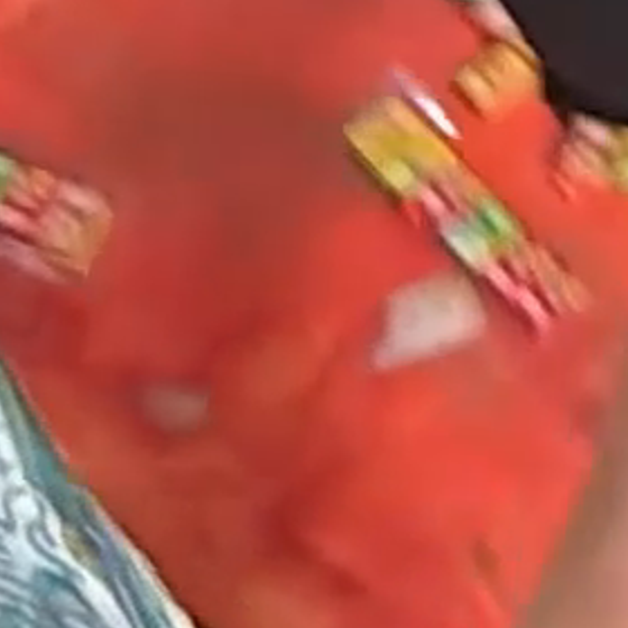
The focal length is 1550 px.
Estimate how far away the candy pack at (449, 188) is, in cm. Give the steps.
Edges: (371, 99), (551, 323)
Actual size ≈ 10.4 cm
Apparent size = √((551 - 371)² + (323 - 99)²) = 287 px
Depth = focal length × actual size / apparent size = 1550 × 10.4 / 287 = 56.2 cm
